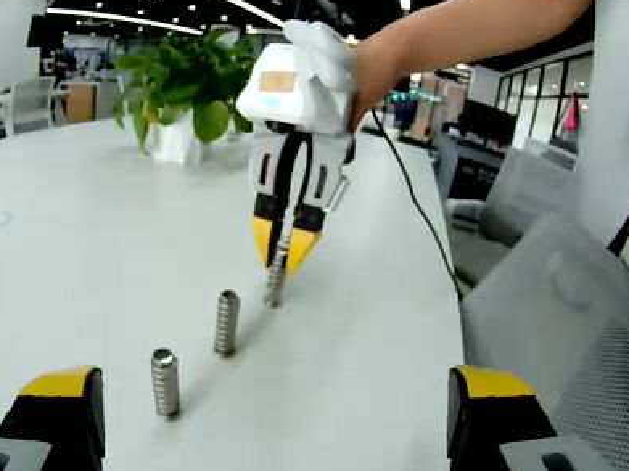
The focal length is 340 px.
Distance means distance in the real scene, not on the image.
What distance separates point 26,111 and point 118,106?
251.0 cm

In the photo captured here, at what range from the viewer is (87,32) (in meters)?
4.513

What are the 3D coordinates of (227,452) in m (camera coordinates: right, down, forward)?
(-0.049, 0.135, 0.175)

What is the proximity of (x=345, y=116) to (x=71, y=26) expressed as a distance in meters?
6.941

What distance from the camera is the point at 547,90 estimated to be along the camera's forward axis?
3.893 metres

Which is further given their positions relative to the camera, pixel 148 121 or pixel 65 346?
pixel 148 121

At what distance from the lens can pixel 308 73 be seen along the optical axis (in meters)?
0.196

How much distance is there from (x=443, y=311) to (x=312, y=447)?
0.239 m

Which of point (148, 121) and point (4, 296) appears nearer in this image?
point (4, 296)

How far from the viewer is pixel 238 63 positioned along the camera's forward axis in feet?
1.959

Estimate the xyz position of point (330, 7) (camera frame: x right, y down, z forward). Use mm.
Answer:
(145, -1402, 1770)

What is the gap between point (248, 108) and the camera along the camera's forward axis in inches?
8.35

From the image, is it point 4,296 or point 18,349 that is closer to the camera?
point 18,349

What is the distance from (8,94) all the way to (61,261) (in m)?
2.955

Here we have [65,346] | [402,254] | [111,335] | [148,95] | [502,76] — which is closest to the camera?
[65,346]

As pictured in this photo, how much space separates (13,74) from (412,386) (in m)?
6.352

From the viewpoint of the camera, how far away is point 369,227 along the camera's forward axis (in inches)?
22.03

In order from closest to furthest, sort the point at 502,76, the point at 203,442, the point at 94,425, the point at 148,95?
the point at 94,425
the point at 203,442
the point at 148,95
the point at 502,76

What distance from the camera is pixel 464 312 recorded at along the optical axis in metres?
0.378

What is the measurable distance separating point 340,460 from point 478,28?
35.1 cm

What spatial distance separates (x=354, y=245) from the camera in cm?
48.4

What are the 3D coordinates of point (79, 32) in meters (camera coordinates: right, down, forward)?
(-4.222, -3.815, 4.374)

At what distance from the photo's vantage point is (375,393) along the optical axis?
0.807 feet
